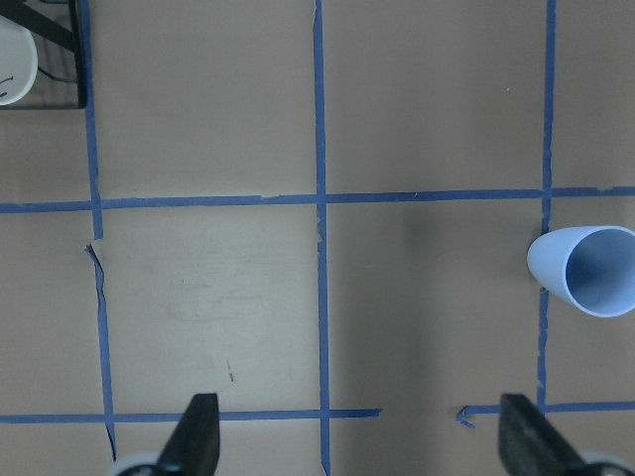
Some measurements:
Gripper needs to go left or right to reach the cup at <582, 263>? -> Right.
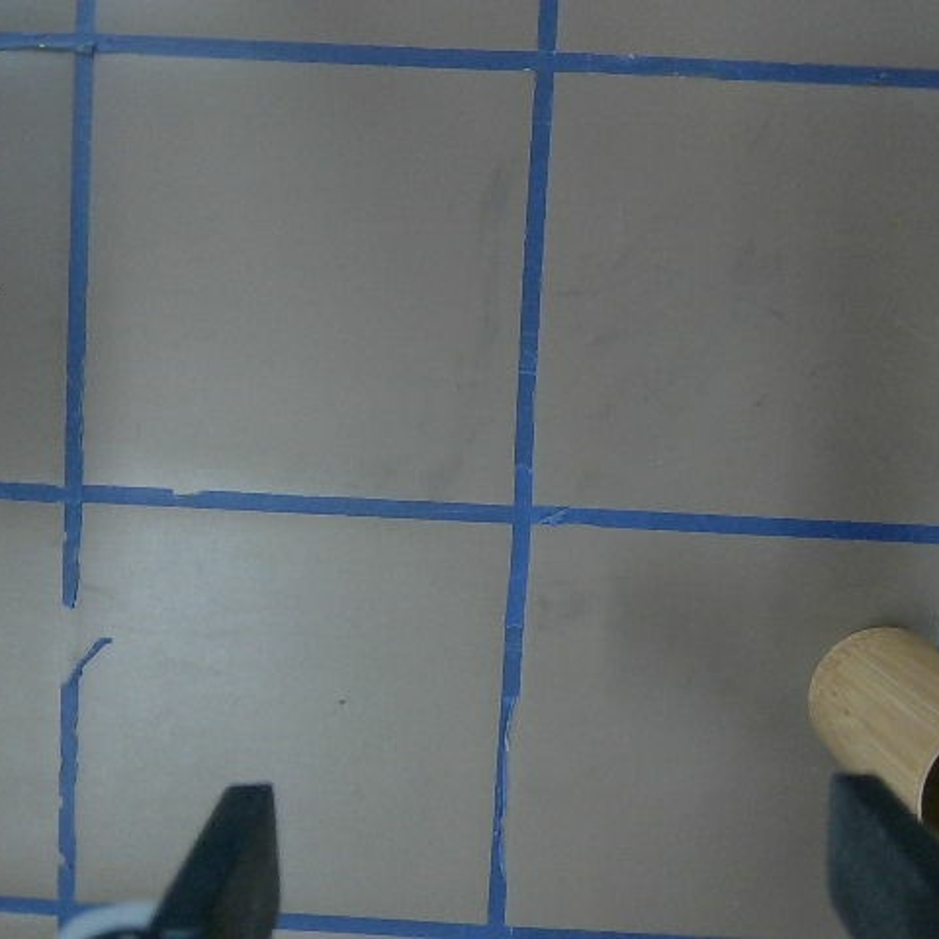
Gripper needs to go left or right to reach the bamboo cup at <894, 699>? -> Right.
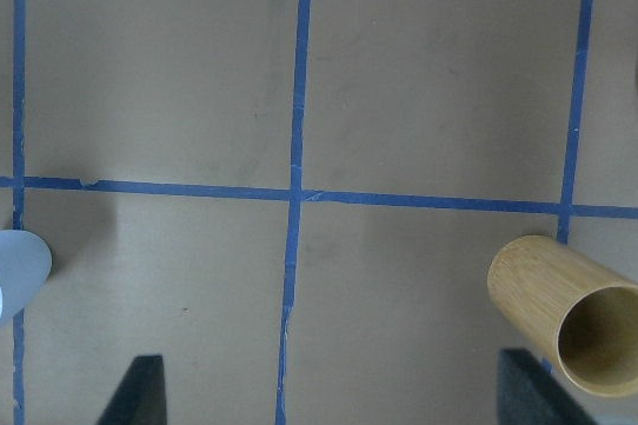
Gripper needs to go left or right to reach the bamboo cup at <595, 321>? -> Right.
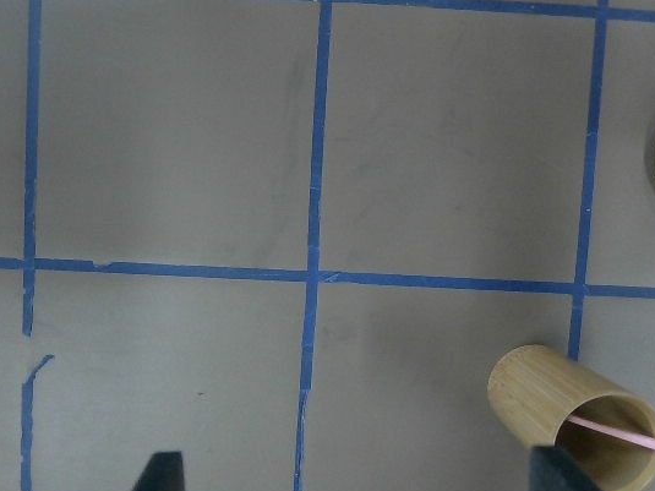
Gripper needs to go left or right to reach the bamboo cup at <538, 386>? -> Right.
